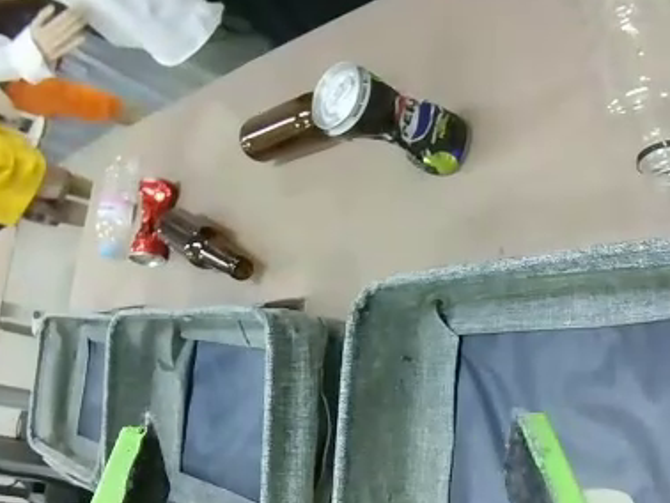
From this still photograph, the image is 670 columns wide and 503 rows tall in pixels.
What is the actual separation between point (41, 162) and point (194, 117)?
1.967m

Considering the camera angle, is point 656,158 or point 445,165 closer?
point 656,158

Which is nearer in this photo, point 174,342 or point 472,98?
point 472,98

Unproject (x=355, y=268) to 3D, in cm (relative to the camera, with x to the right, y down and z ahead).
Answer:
(1.9, 1.6, 60.1)

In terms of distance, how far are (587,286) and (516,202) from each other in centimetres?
11.3

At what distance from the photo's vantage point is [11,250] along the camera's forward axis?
2.381 meters

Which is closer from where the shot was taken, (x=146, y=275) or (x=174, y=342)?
(x=174, y=342)

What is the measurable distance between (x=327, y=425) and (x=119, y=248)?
0.581 metres

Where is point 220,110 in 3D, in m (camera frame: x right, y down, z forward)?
(-0.157, -0.196, 0.868)

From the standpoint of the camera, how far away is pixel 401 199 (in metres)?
0.578

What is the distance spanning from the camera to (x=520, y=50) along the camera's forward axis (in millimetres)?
515

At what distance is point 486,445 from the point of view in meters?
0.444

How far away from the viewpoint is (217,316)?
59.2 centimetres

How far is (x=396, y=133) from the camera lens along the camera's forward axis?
19.52 inches

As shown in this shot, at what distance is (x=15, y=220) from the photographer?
8.053 feet

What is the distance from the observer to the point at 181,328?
747mm

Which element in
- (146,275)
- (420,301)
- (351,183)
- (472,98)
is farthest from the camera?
(146,275)

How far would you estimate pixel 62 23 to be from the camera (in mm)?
1045

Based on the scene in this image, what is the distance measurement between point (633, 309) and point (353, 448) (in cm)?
21.6

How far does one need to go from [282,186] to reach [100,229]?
407mm

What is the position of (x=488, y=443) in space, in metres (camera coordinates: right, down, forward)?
(0.112, 0.139, 0.445)

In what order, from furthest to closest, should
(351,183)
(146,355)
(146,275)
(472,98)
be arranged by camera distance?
(146,275) → (146,355) → (351,183) → (472,98)

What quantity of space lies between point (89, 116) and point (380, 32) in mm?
2494
